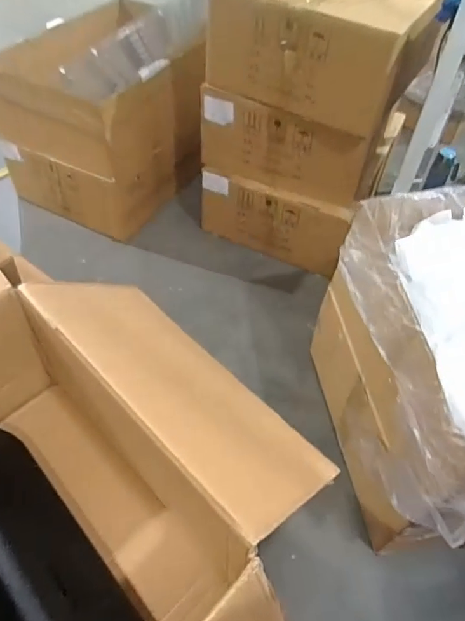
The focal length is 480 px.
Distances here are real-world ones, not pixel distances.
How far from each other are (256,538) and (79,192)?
1275 mm

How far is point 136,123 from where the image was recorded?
1.378 metres

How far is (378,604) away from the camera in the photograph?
40.94 inches

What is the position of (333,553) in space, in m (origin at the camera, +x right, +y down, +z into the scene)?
(0.221, 0.529, 1.074)

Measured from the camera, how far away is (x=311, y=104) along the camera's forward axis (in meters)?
1.175

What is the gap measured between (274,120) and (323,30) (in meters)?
0.271

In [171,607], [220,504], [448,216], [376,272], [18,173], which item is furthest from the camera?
[18,173]

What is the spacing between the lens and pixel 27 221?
4.820 feet

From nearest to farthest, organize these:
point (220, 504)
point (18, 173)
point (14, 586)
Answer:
point (220, 504), point (14, 586), point (18, 173)

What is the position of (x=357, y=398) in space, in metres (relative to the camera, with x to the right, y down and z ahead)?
(0.257, 0.180, 0.992)

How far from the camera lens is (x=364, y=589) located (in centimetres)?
105.2

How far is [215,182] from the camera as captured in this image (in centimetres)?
146.1

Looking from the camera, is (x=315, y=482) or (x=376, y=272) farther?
(x=376, y=272)

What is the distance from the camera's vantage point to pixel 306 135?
4.101ft

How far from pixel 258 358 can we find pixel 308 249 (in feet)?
1.200

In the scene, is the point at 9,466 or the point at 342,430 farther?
the point at 342,430

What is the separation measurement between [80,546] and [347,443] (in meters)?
0.617

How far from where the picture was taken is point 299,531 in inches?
42.77

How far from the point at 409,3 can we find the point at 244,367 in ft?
3.652

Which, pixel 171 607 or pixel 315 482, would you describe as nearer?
pixel 315 482

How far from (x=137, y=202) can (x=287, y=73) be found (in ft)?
2.280

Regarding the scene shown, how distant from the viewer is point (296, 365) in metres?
1.326

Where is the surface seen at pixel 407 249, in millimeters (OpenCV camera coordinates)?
(345, -121, 939)
